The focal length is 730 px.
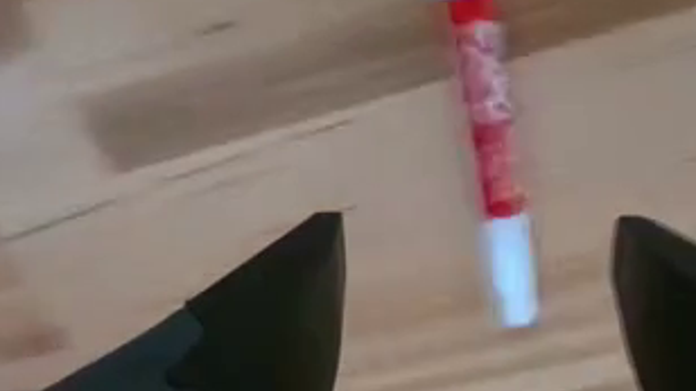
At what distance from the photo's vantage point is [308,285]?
8.3cm

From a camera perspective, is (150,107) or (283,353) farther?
(150,107)

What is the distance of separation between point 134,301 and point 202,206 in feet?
0.12

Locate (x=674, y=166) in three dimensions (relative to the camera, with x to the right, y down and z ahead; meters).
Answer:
(0.070, -0.006, 0.152)

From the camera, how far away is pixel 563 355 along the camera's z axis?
0.18 metres

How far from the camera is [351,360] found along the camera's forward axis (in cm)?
19.4

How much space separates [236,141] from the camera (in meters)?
0.17

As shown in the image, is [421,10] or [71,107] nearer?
[421,10]

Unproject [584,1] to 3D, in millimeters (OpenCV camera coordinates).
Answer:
(47, -38, 138)

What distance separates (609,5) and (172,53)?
92 millimetres

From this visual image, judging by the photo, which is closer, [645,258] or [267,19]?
[645,258]

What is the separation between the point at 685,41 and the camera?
0.453 ft

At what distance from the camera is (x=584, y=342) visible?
17.8 centimetres

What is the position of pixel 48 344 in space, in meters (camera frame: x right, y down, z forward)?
(-0.079, 0.039, 0.209)

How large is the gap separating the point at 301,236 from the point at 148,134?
8.5 cm

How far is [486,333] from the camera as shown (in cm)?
18.2

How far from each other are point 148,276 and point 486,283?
84 mm

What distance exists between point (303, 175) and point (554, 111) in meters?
0.06

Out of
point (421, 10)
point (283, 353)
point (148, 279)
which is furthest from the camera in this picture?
point (148, 279)

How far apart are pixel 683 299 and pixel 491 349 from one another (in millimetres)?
105

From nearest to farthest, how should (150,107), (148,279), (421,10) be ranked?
(421,10) → (150,107) → (148,279)

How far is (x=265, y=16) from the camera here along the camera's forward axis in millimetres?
152

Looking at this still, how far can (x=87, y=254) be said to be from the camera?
19.2 cm
